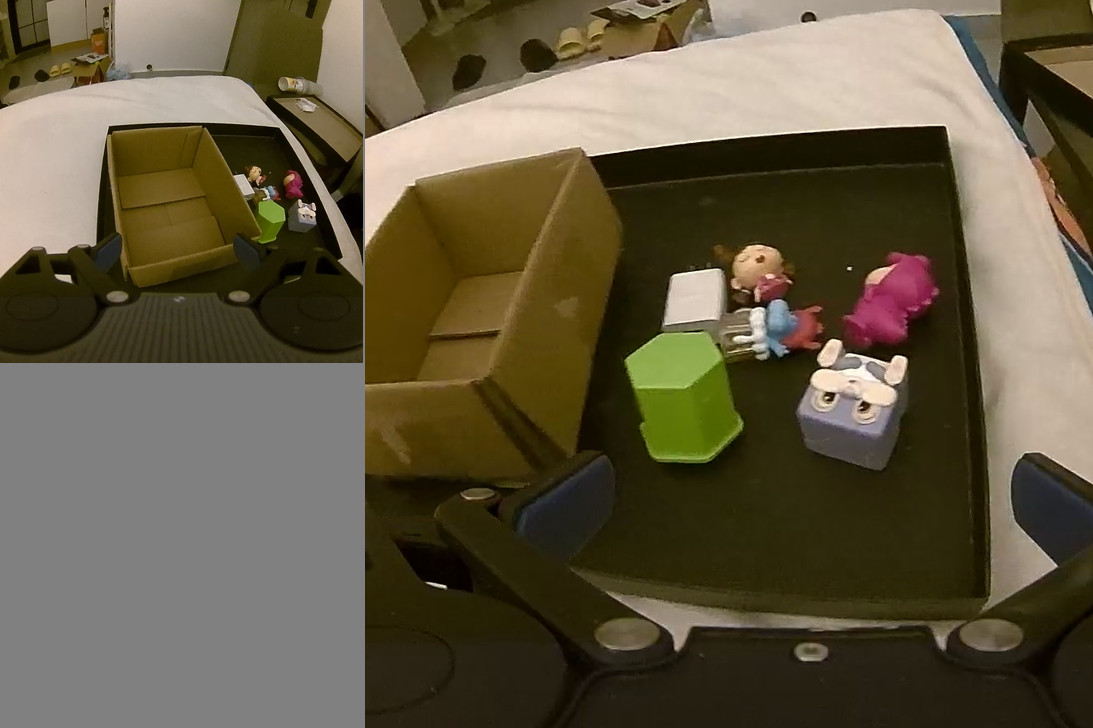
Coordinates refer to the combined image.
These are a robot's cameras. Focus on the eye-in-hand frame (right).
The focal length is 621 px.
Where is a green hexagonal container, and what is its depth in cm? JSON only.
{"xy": [682, 400], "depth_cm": 28.5}
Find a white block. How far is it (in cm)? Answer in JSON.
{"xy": [695, 300], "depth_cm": 37.4}
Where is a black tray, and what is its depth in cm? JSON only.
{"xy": [778, 142], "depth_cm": 47.5}
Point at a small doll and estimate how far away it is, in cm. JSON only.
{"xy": [757, 266], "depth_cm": 37.8}
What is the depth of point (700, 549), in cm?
28.4
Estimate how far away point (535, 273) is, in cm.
29.4
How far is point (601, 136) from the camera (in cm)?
58.3
